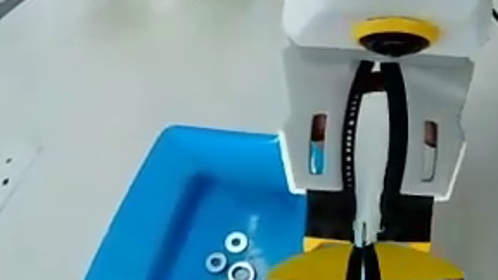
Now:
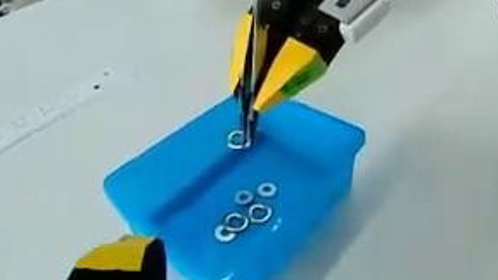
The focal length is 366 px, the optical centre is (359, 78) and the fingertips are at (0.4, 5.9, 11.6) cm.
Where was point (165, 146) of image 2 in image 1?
[113, 237]
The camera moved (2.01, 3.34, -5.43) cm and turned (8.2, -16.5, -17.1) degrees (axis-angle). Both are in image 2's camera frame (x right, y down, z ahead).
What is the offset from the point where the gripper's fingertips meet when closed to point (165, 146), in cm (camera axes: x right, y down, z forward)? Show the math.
Match in image 1: (113, 237)
Lens distortion: too large to triangulate
Depth by eye ≈ 24.3 cm
Right of the camera ≈ -14.6 cm
Down from the camera ≈ 5.1 cm
Offset = (right, down, depth) − fingertips = (-14.6, 5.1, 24.3) − (0.4, 5.9, 11.6) = (-15.0, -0.8, 12.7) cm
Between the fingers? no
